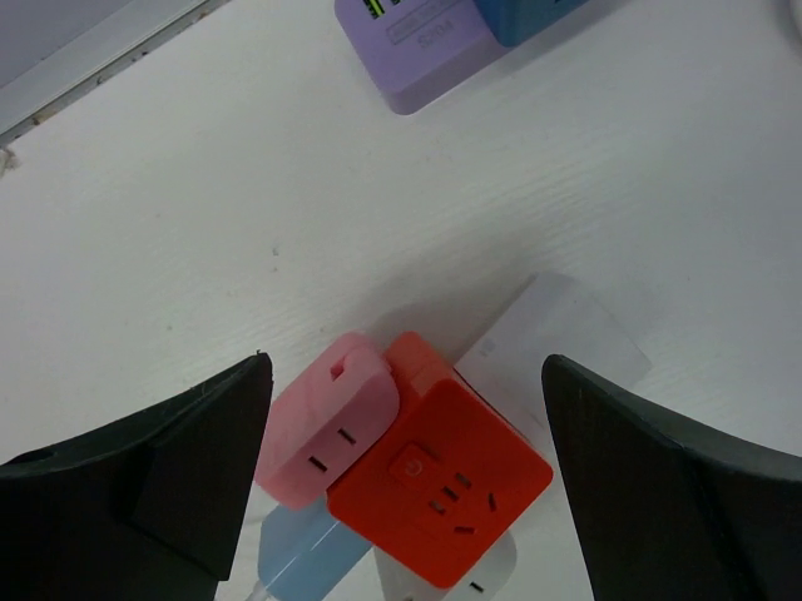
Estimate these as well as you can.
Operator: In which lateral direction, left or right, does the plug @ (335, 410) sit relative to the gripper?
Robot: I'd say left.
